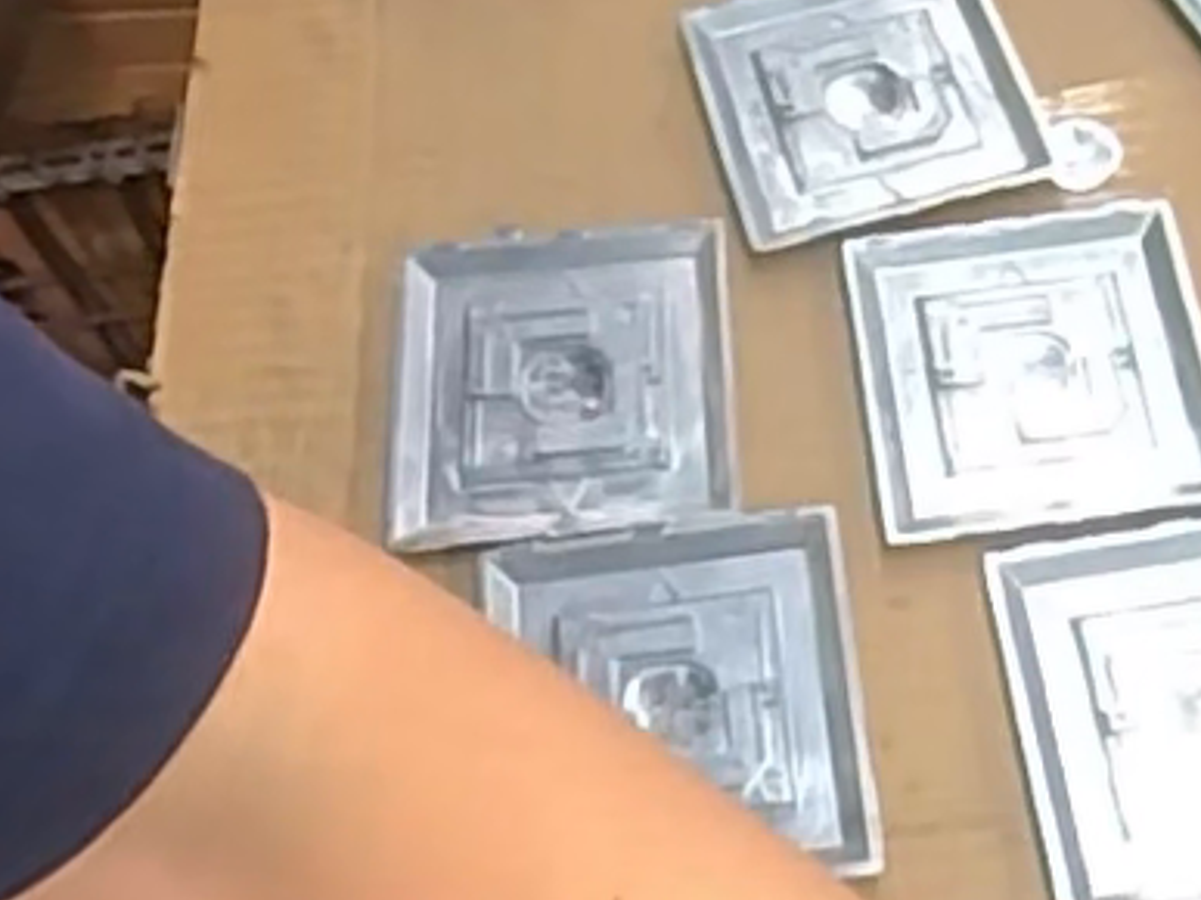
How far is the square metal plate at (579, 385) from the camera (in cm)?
47.5
